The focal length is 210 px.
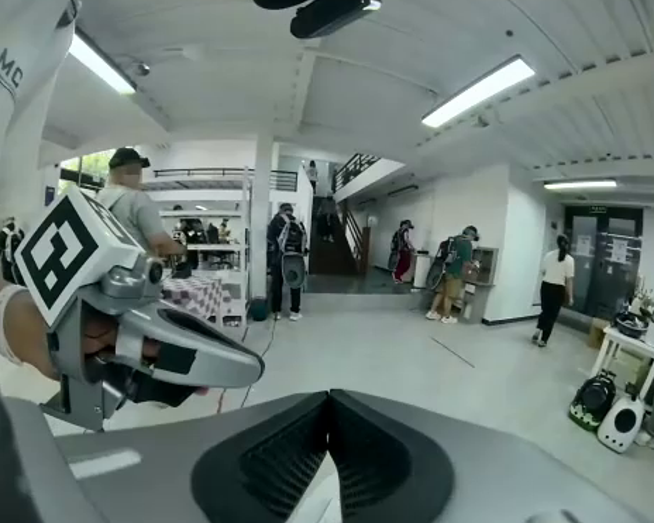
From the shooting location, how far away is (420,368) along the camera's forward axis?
165.6 cm

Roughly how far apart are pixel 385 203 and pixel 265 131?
367.5 cm

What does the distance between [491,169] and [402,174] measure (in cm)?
155.3

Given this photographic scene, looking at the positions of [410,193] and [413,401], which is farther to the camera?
[410,193]

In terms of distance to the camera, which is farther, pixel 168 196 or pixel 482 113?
pixel 168 196

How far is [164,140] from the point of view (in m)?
2.475

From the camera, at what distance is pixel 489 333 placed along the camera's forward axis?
2369 mm

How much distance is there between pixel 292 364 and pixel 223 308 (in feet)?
2.607

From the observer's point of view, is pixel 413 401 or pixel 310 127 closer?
pixel 413 401

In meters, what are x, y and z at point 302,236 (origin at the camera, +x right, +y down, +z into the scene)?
(-0.296, -0.307, 2.562)

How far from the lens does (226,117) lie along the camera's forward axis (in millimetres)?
2448

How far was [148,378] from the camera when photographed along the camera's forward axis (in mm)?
109

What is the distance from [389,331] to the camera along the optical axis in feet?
7.976

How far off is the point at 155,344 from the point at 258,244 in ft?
9.005

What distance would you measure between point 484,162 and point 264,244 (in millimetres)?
3603

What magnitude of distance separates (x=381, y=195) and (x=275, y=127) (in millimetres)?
3356

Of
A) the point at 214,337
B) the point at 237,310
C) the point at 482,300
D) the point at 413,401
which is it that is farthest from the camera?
the point at 482,300

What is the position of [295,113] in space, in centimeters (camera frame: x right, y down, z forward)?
(-37.7, -175.8, 230.7)

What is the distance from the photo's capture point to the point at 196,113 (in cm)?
225.2

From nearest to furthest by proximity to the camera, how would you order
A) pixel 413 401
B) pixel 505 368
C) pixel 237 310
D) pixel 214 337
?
1. pixel 214 337
2. pixel 413 401
3. pixel 505 368
4. pixel 237 310

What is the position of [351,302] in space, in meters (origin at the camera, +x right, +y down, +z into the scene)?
(0.374, 0.616, 3.165)

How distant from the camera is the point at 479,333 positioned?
2379mm

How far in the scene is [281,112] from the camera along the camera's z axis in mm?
2437
